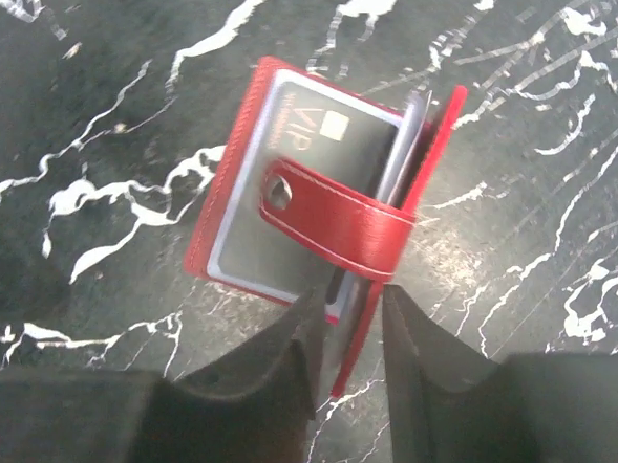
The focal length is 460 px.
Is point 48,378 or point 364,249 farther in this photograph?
point 364,249

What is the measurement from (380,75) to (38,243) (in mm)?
173

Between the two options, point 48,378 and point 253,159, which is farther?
point 253,159

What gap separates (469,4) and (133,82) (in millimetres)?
157

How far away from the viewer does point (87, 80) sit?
0.210 metres

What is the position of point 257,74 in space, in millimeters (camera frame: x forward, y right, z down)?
(209, -23, -71)

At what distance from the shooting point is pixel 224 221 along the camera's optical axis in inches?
8.53

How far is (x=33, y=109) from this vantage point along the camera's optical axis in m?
0.211

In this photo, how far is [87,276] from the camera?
219mm

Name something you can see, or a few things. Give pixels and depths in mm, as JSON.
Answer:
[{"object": "grey card", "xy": [333, 152], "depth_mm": 212}, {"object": "open card holder", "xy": [348, 225], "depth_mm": 161}]

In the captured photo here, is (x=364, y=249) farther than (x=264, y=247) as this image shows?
No

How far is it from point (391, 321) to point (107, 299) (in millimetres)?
157

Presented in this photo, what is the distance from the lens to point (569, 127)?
0.695 ft

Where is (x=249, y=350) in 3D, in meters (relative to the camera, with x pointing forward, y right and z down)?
(0.092, -0.012, 0.024)

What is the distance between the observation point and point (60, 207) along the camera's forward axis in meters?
0.216

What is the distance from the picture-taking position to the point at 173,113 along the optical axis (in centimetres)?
21.1

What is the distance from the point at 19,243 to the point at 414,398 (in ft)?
0.677

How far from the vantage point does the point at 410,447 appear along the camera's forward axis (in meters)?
0.083
